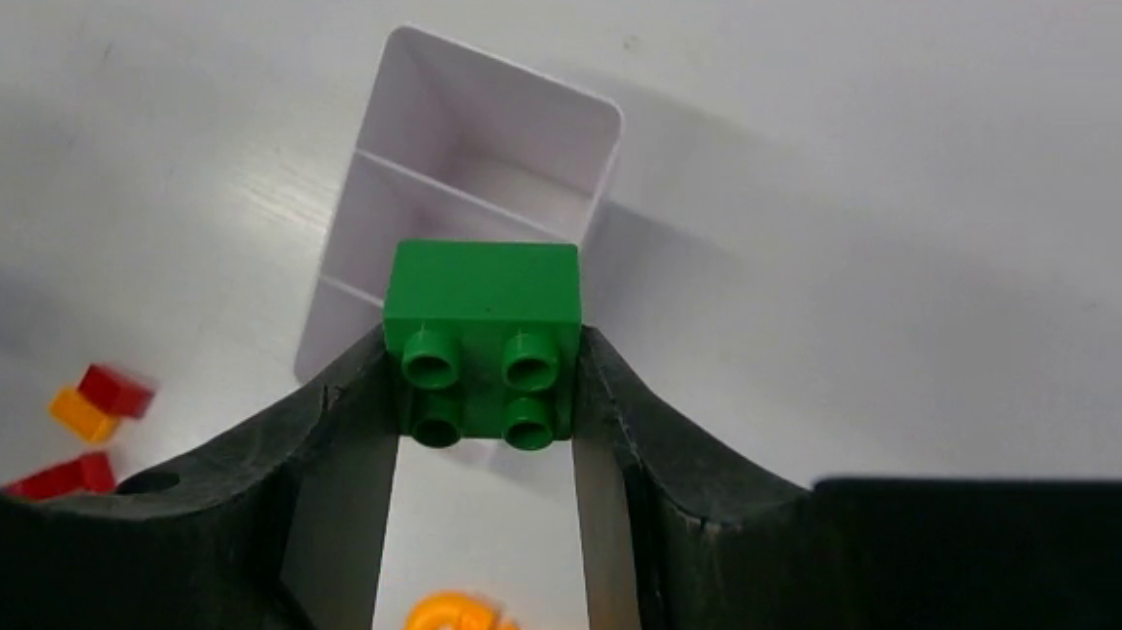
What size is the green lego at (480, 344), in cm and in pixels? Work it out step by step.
Real span ≈ 3.6 cm
Edge pixels: (478, 436), (484, 243)
Span in the image = sqrt((484 - 478)^2 + (436 - 243)^2) = 193 px
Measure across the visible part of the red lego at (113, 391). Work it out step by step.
Real span ≈ 3.7 cm
Edge pixels: (84, 375), (145, 409)
Span in the image = sqrt((145 - 84)^2 + (409 - 375)^2) = 70 px
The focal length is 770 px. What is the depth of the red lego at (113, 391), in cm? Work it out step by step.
Depth = focal length * real span / span in the image = 770 * 3.7 / 70 = 40.7 cm
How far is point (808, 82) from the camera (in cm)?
40.3
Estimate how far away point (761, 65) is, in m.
0.407
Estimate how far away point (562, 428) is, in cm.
14.3
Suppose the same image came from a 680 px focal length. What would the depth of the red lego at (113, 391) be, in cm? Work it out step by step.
Depth = focal length * real span / span in the image = 680 * 3.7 / 70 = 35.9 cm
